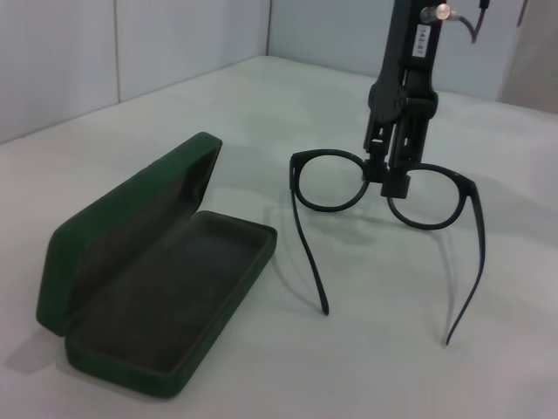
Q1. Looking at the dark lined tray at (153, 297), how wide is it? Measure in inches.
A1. Around 3.9 inches.

